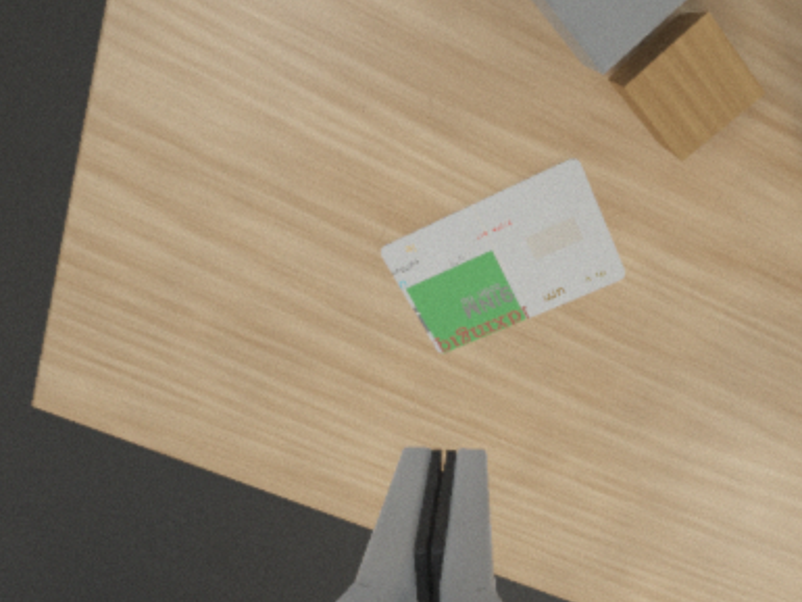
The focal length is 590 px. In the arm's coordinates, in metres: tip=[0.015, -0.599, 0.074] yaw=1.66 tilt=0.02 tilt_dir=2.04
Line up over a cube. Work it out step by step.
Cube: at (686, 84)
Spot straight below the gripper: (474, 229)
Gap right in the image ≈ 0.066 m
Gap up in the image ≈ 0.056 m
Image right, in the arm's axes = (cos(yaw), sin(yaw)) = (cos(1.66), sin(1.66)) = (-0.089, 0.996)
Image up, in the arm's axes = (-sin(yaw), cos(yaw)) = (-0.996, -0.089)
Move = gap right × image right + gap up × image up = 0.066 × (-0.089, 0.996) + 0.056 × (-0.996, -0.089) = (-0.062, 0.061) m
New position = tip + move = (0.015, -0.599) + (-0.062, 0.061) = (-0.047, -0.538) m
Length of the move = √((-0.062)² + 0.061²) = 0.087 m
Lined up to begin with (within 0.02 m)? 0.087 ≥ 0.02, so no
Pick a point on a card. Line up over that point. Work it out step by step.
Card: at (507, 257)
Spot straight below the gripper: (474, 229)
Gap right in the image ≈ 0.013 m
Gap up in the image ≈ -0.012 m
Image right, in the arm's axes = (cos(yaw), sin(yaw)) = (cos(1.66), sin(1.66)) = (-0.089, 0.996)
Image up, in the arm's axes = (-sin(yaw), cos(yaw)) = (-0.996, -0.089)
Move = gap right × image right + gap up × image up = 0.013 × (-0.089, 0.996) + (-0.012) × (-0.996, -0.089) = (0.011, 0.014) m
New position = tip + move = (0.015, -0.599) + (0.011, 0.014) = (0.026, -0.585) m
Length of the move = √(0.011² + 0.014²) = 0.018 m
Lined up to begin with (within 0.02 m)? 0.018 < 0.02, so yes
